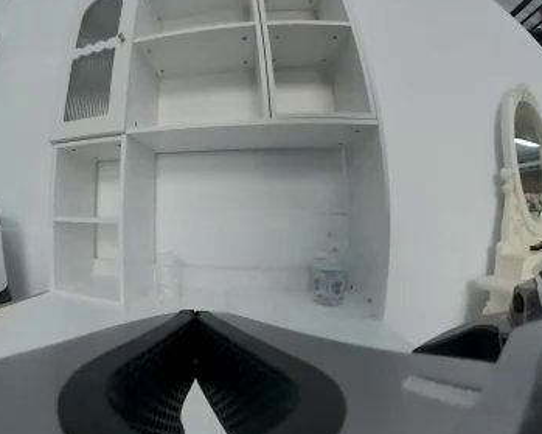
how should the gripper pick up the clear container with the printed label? grip its sides gently, keep it upright
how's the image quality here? it's a bit soft and low-res, with the white areas looking washed out.
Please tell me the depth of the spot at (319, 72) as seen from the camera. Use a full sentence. From the viewpoint of this photo, the spot at (319, 72) is 815 mm away.
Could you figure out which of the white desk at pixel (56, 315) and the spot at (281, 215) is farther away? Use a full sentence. For the white desk at pixel (56, 315) versus the spot at (281, 215), the deeper object is the spot at (281, 215).
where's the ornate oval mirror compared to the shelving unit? to the right of it
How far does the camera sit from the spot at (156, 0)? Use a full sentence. From the lens, the spot at (156, 0) is about 614 mm away.
